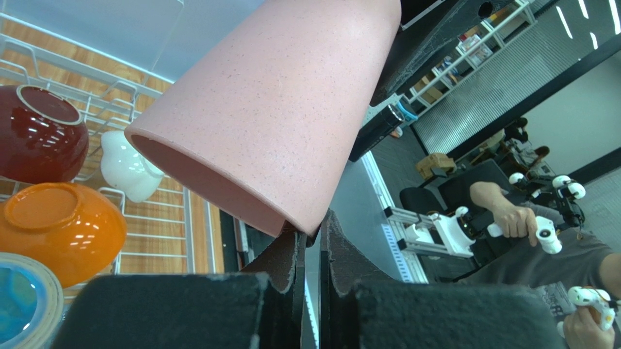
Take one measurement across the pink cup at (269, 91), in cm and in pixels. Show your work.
Real size ≈ 7.0 cm
Endpoints: (197, 63), (359, 127)
Size in pixels = √((359 − 197)² + (127 − 63)²) = 174 px
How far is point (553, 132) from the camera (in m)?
3.468
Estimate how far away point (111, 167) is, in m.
0.374
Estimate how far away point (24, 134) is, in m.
0.306
